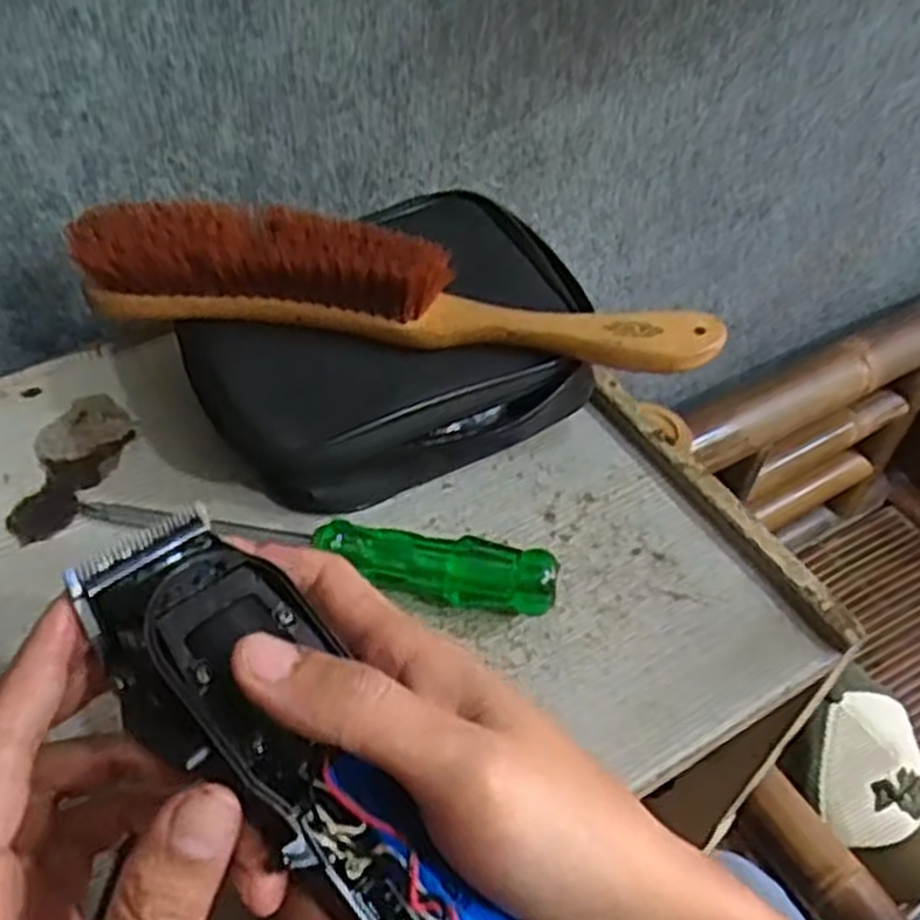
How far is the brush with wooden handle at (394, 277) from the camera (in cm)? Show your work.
Edges: (70, 252), (719, 319)
Physical size across the line of sight ~ 26.8 cm
Apparent size = sqrt((719 - 70)**2 + (319 - 252)**2) = 652 px
Focal length ~ 910 px
Depth = focal length * physical size / apparent size = 910 * 26.8 / 652 = 37.4 cm
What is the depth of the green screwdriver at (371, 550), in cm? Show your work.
Edges: (83, 514), (558, 571)
Physical size across the line of sight ~ 18.8 cm
Apparent size = sqrt((558 - 83)**2 + (571 - 514)**2) = 478 px
Depth = focal length * physical size / apparent size = 910 * 18.8 / 478 = 35.8 cm
